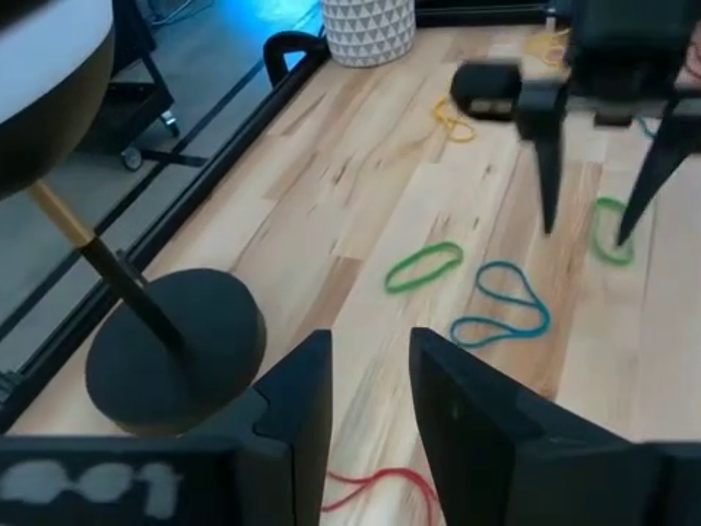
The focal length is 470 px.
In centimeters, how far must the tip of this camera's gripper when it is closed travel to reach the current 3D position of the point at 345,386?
25.9

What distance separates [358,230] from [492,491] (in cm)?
40.6

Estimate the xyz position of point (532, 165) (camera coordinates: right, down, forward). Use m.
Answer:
(0.182, -0.097, 0.482)

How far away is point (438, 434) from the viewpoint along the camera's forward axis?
87 mm

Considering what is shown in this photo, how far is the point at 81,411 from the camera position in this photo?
38.6 centimetres

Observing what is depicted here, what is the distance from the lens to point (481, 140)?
52.3cm

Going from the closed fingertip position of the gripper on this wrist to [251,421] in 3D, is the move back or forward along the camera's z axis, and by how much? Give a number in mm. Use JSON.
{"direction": "back", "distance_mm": 46}

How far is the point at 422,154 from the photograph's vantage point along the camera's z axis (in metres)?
0.528

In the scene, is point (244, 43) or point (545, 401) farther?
point (244, 43)

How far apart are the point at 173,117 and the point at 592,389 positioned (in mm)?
2451

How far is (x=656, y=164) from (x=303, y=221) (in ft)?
1.035

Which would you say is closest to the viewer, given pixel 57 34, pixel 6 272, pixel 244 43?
pixel 57 34

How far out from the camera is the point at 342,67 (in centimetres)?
70.6

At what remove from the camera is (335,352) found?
380 mm

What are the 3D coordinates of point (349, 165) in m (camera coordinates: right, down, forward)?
(-0.002, -0.110, 0.541)

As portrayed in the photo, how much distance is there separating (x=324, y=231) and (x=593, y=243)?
9.49 inches

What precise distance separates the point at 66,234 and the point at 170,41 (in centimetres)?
353.9

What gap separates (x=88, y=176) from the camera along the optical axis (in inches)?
89.48

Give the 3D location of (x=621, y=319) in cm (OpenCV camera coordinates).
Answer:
(19.8, 4.1, 35.2)

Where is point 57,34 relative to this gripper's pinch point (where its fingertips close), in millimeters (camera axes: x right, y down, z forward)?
(-129, -117, 84)

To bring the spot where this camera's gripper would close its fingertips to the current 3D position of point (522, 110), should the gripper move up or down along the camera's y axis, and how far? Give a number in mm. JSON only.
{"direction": "up", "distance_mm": 112}

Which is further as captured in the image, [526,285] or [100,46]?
[526,285]

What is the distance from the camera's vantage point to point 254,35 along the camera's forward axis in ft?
9.932

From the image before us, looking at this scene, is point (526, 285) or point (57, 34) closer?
point (57, 34)

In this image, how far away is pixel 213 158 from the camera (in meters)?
0.576

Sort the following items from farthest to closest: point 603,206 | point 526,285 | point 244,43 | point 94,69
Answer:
1. point 244,43
2. point 603,206
3. point 526,285
4. point 94,69

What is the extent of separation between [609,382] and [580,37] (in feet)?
0.714
